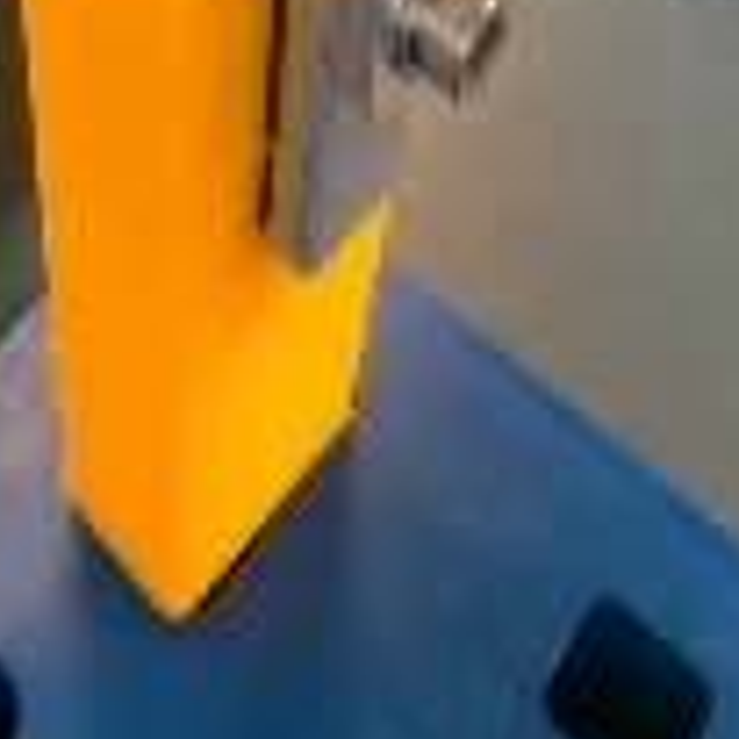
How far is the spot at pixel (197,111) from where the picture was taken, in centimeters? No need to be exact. 12 centimeters.
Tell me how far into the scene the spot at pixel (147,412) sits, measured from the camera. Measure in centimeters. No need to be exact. 16 centimeters.
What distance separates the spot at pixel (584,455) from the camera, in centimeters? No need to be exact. 22 centimeters.
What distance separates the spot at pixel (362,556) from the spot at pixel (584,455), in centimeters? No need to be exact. 5 centimeters.
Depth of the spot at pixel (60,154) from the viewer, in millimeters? 137 millimeters.
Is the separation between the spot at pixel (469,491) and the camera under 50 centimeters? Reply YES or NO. YES.
